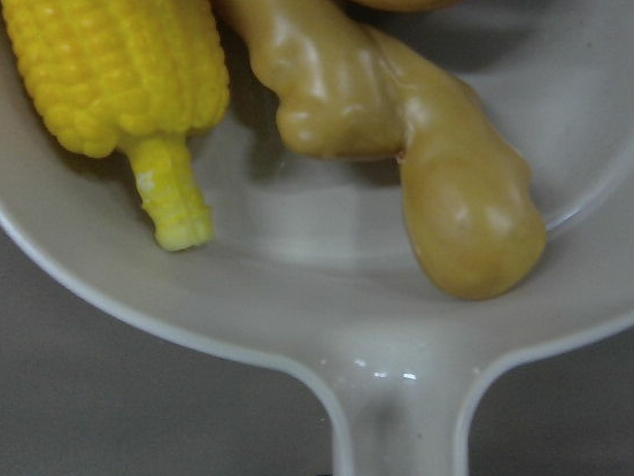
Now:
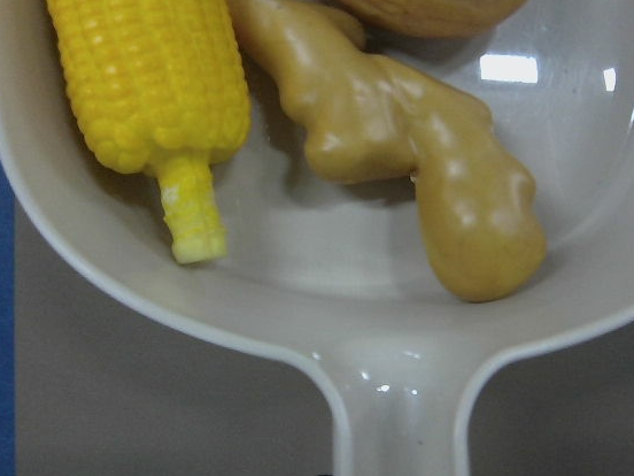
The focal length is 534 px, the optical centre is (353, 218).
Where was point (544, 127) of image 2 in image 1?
hidden
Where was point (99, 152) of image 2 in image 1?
moved
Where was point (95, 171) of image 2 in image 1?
moved
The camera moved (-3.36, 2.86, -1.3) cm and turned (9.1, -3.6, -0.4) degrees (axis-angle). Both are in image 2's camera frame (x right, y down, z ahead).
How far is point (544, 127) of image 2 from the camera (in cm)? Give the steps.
Match in image 1: hidden, so can't triangulate
Depth ≈ 19.8 cm
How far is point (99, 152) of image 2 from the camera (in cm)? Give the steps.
Match in image 1: it moved, so can't triangulate
Depth ≈ 15.3 cm
